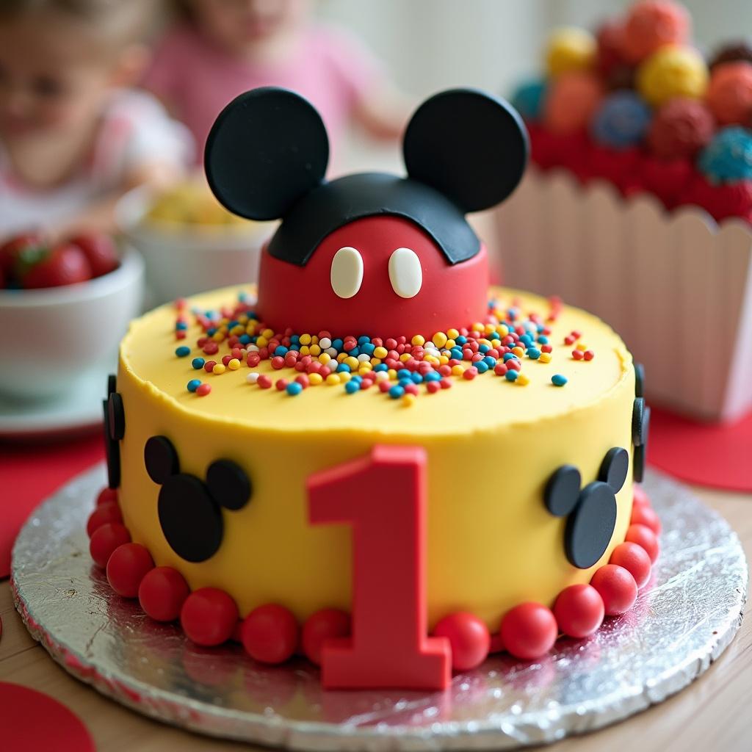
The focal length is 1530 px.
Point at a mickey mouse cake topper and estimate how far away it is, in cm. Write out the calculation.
Pixel: (368, 214)
Endpoints: (219, 200), (505, 197)
Span in pixels = √((505 − 219)² + (200 − 197)²) = 286 px
Actual span ≈ 11.7 cm
Depth = focal length × actual span ÷ span in pixels = 1530 × 11.7 ÷ 286 = 62.6 cm
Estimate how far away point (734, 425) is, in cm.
78.8
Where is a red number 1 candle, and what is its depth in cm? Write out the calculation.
Pixel: (382, 571)
Endpoints: (374, 447), (392, 687)
Span in pixels = √((392 − 374)² + (687 − 447)²) = 241 px
Actual span ≈ 8.7 cm
Depth = focal length × actual span ÷ span in pixels = 1530 × 8.7 ÷ 241 = 55.2 cm
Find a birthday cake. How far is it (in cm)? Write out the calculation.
Pixel: (372, 423)
Endpoints: (291, 93), (435, 684)
Span in pixels = √((435 − 291)² + (684 − 93)²) = 608 px
Actual span ≈ 23.5 cm
Depth = focal length × actual span ÷ span in pixels = 1530 × 23.5 ÷ 608 = 59.1 cm
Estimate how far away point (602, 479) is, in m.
0.59
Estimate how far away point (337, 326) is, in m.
0.62
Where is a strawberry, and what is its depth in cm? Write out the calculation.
Pixel: (59, 269)
Endpoints: (22, 281), (86, 258)
Span in pixels = √((86 − 22)² + (281 − 258)²) = 68 px
Actual span ≈ 3.4 cm
Depth = focal length × actual span ÷ span in pixels = 1530 × 3.4 ÷ 68 = 76.5 cm
